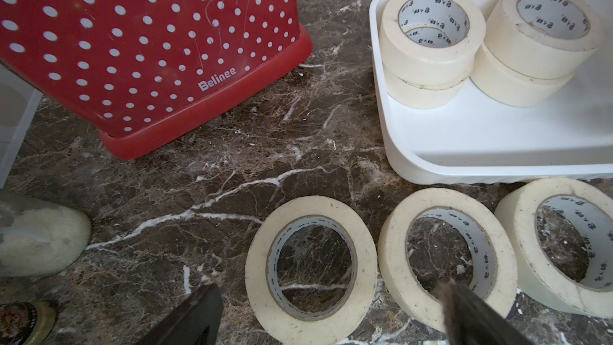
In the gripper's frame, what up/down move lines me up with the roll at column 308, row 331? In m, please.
Go 0.108 m down.
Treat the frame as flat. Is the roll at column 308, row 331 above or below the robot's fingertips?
The roll at column 308, row 331 appears below the robot's fingertips in the frame.
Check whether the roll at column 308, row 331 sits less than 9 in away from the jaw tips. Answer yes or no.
yes
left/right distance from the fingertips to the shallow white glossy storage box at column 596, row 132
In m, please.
I'd say 0.337 m right.
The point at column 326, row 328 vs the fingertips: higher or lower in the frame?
The point at column 326, row 328 is lower in the frame.
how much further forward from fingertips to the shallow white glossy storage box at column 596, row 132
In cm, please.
Estimated 22.1 cm.
